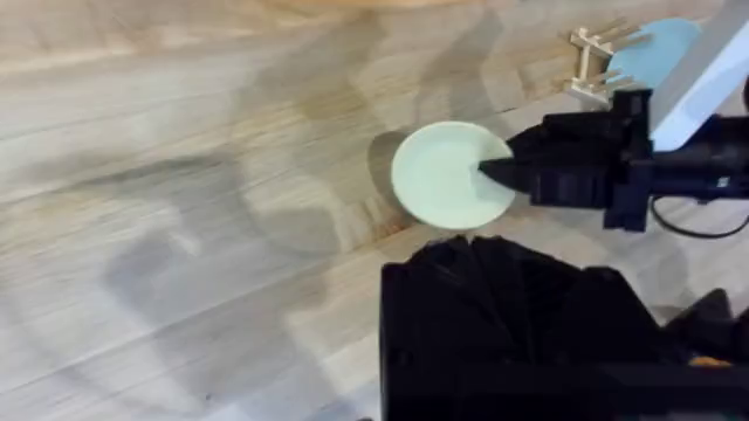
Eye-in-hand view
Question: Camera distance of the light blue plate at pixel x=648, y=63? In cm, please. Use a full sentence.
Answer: From where the picture was taken, the light blue plate at pixel x=648, y=63 is about 54.2 cm away.

